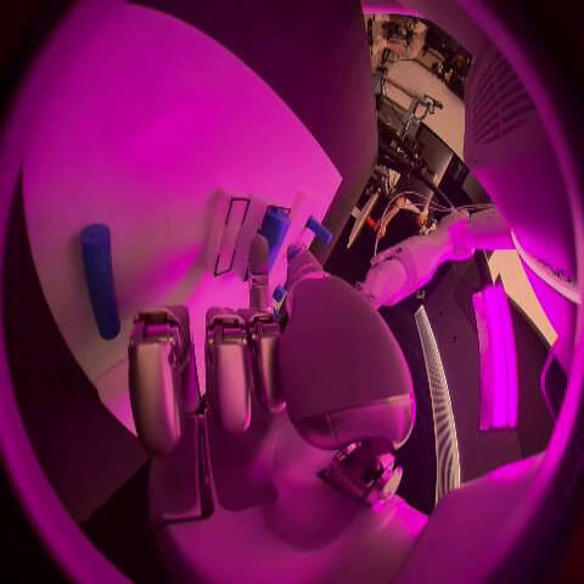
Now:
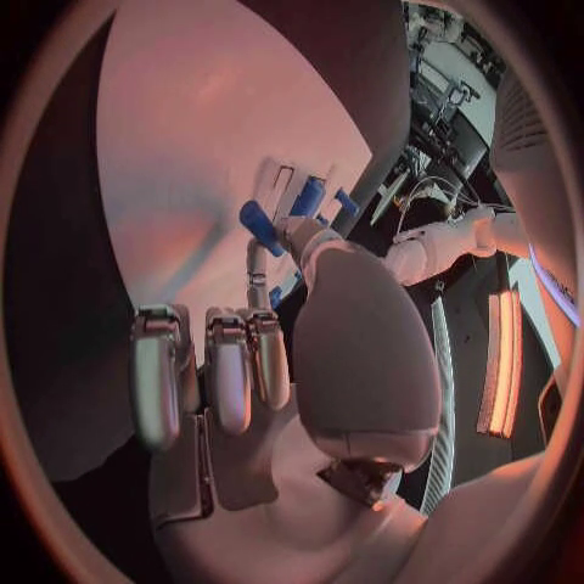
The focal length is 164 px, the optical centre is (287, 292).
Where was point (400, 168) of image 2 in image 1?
[372, 189]
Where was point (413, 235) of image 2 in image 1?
[390, 254]
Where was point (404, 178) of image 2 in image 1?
[375, 198]
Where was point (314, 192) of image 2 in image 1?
[278, 224]
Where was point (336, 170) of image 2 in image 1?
[303, 198]
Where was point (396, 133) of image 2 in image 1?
[364, 153]
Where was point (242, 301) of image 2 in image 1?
hidden
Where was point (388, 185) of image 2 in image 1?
[361, 207]
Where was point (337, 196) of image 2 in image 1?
[308, 225]
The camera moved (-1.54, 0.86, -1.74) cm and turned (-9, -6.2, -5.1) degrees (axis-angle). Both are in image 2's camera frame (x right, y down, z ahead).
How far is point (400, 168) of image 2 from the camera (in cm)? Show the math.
In image 1: (372, 189)
Lens distortion: too large to triangulate
Depth by eye ≈ 116.9 cm
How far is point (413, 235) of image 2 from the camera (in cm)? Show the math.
In image 1: (390, 254)
Lens distortion: too large to triangulate
Depth by eye ≈ 35.0 cm
